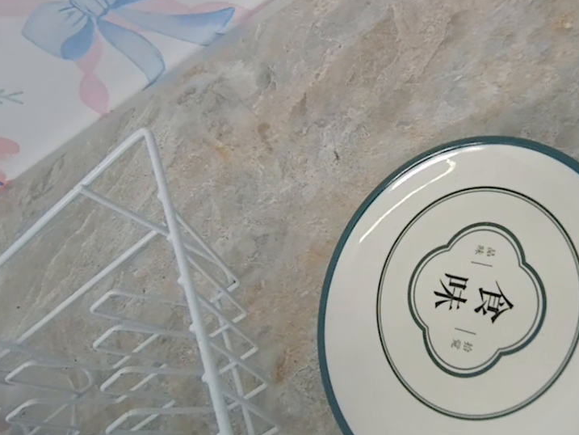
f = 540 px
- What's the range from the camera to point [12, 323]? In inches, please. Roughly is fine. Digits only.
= 23
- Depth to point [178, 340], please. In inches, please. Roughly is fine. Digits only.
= 17
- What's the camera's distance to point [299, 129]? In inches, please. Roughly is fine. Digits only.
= 17
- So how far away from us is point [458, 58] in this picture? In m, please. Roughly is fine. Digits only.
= 0.36
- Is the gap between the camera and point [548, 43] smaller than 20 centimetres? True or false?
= false
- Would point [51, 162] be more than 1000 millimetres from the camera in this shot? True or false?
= false
